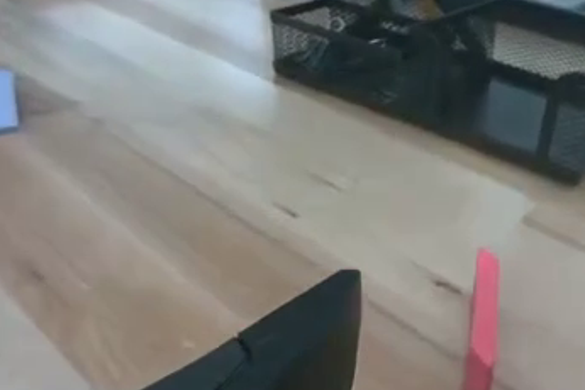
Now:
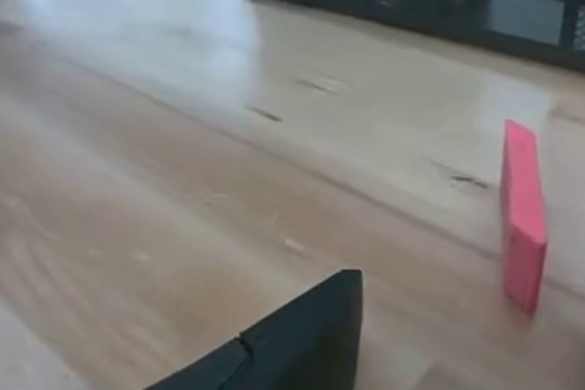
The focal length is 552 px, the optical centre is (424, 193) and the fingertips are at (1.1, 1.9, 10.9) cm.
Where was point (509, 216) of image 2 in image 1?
[471, 335]
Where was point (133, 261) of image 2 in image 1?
[183, 349]
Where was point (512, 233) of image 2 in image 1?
[471, 353]
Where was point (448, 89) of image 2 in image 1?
[439, 191]
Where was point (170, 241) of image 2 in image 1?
[212, 331]
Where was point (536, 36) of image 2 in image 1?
[519, 143]
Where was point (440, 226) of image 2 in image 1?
[419, 328]
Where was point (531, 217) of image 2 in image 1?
[486, 342]
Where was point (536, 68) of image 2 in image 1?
[517, 173]
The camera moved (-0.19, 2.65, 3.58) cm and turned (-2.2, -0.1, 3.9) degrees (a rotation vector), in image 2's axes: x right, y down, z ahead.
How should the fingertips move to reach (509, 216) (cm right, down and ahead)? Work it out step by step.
Match in image 1: (471, 335)
Lens distortion: small
With the camera's turn undone = (471, 335) rotated by (2.2, 0.1, -3.9) degrees = (480, 309)
Disparity in y = 309 - 216 = 93 px
Pixels from centre = 309 - 193 = 116 px
Depth = (focal length * move down - pixels from centre * move ahead) / disparity = (552 * 2.65 - 116 * 3.58) / 93 = (1462.8 - 415.28) / 93 = 1047.52 / 93 = 11.3 cm
Right of the camera = (x - centre x) * depth / focal length = (509 - 424) * 11.3 / 552 = 1.7 cm
Down from the camera = (y - centre y) * depth / focal length = (216 - 193) * 11.3 / 552 = 0.5 cm
From the fingertips = (right, down, depth) - fingertips = (1.7, 0.5, 11.3) - (1.1, 1.9, 10.9) = (0.6, -1.4, 0.4) cm
Would the fingertips close on that exact spot? maybe
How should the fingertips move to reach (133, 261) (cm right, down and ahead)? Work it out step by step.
Match in image 1: (183, 349)
Lens distortion: small
With the camera's turn undone = (183, 349) rotated by (2.2, 0.1, -3.9) degrees = (197, 342)
Disparity in y = 342 - 261 = 81 px
Pixels from centre = 342 - 193 = 149 px
Depth = (focal length * move down - pixels from centre * move ahead) / disparity = (552 * 2.65 - 149 * 3.58) / 81 = (1462.8 - 533.42) / 81 = 929.38 / 81 = 11.5 cm
Right of the camera = (x - centre x) * depth / focal length = (133 - 424) * 11.5 / 552 = -6.1 cm
Down from the camera = (y - centre y) * depth / focal length = (261 - 193) * 11.5 / 552 = 1.4 cm
From the fingertips = (right, down, depth) - fingertips = (-6.1, 1.4, 11.5) - (1.1, 1.9, 10.9) = (-7.2, -0.5, 0.6) cm
Would the fingertips close on that exact spot? no
